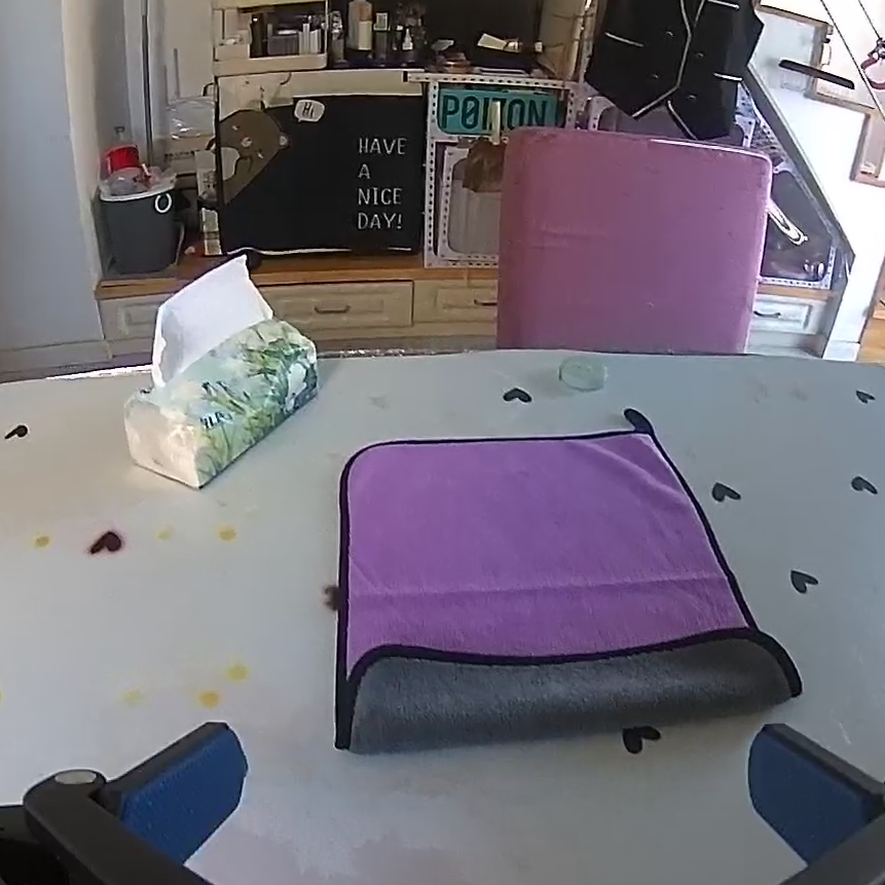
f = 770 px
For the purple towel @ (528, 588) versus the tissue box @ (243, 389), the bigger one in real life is the purple towel.
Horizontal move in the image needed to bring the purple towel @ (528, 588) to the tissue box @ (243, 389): left.
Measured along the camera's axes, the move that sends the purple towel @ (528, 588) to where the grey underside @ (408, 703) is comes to 75 mm left, 63 mm down and 104 mm back.
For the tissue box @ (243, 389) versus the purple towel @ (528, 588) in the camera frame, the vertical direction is up.
